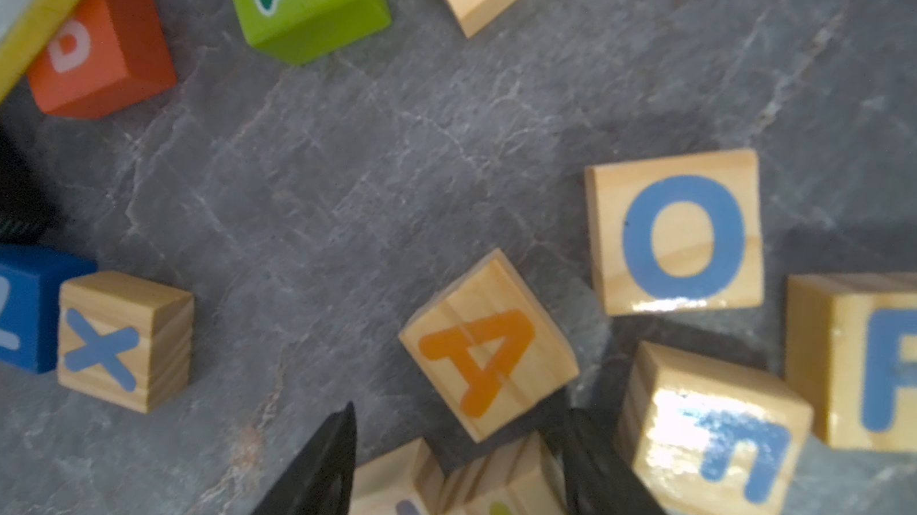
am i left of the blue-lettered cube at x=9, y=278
No

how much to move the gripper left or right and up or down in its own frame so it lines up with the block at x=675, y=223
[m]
You'd move 0.046 m to the right and 0.052 m up.

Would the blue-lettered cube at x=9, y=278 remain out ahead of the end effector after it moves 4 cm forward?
No

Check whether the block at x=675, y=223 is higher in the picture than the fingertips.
Yes.

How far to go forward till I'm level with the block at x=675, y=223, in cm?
Roughly 0.6 cm.

